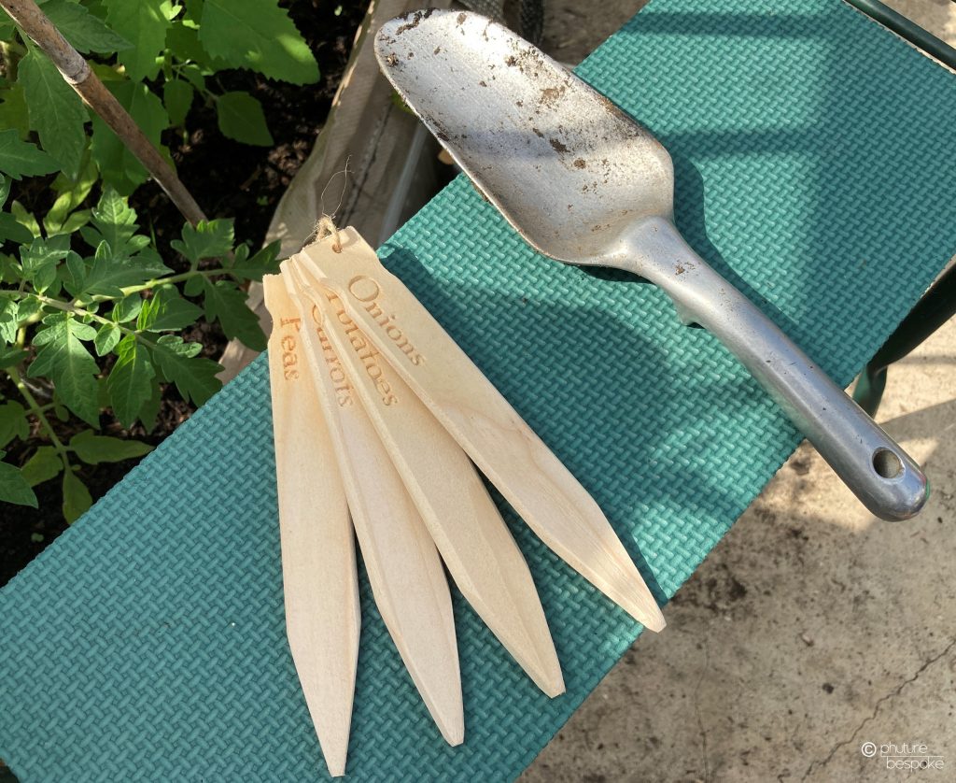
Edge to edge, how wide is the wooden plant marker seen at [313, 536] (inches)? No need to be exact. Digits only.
1
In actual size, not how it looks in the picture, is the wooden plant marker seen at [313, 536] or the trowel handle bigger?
wooden plant marker
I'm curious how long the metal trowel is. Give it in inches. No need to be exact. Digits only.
13
